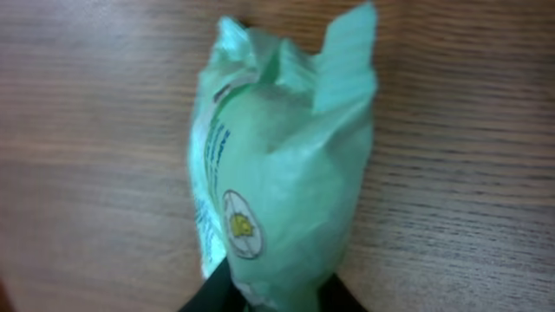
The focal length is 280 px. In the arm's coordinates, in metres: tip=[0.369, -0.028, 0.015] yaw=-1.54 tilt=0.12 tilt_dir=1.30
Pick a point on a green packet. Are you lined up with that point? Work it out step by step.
Green packet: pixel (280, 144)
Where the gripper would land: (282, 213)
Offset right in the image ≈ 0.003 m
Offset up in the image ≈ 0.048 m
Image right, in the arm's axes = (cos(yaw), sin(yaw)) = (cos(-1.54), sin(-1.54)) = (0.031, -1.000)
Image up, in the arm's axes = (-sin(yaw), cos(yaw)) = (1.000, 0.031)
Move = offset right × image right + offset up × image up = 0.003 × (0.031, -1.000) + 0.048 × (1.000, 0.031) = (0.048, -0.002) m
Target = tip + move = (0.369, -0.028) + (0.048, -0.002) = (0.417, -0.030) m
Length of the move = √(0.048² + (-0.002)²) = 0.048 m
Lined up (within 0.02 m)? 0.048 ≥ 0.02, so no
